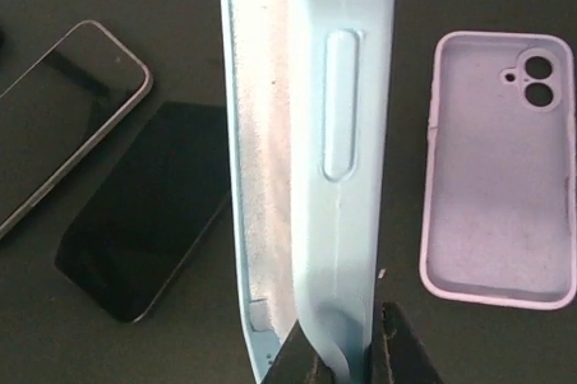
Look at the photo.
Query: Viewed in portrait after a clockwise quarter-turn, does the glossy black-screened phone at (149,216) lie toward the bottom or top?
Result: top
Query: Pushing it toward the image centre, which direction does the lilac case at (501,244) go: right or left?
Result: left
